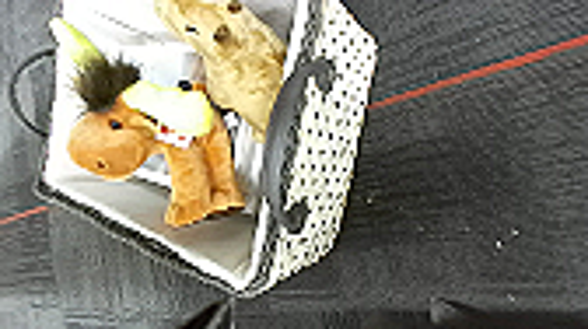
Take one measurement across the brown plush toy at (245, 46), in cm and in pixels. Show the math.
Physical size ≈ 7.1 cm
Edge pixels: (208, 71), (272, 29)
Size in pixels = √((272 − 208)² + (71 − 29)²) = 77 px
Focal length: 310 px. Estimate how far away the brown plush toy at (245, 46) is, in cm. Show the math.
Depth = focal length × physical size ÷ size in pixels = 310 × 7.1 ÷ 77 = 28.6 cm
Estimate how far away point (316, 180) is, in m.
0.314
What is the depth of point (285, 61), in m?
0.291
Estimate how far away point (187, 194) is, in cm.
28.9
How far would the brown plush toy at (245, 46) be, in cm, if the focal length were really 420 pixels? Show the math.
Depth = focal length × physical size ÷ size in pixels = 420 × 7.1 ÷ 77 = 38.7 cm
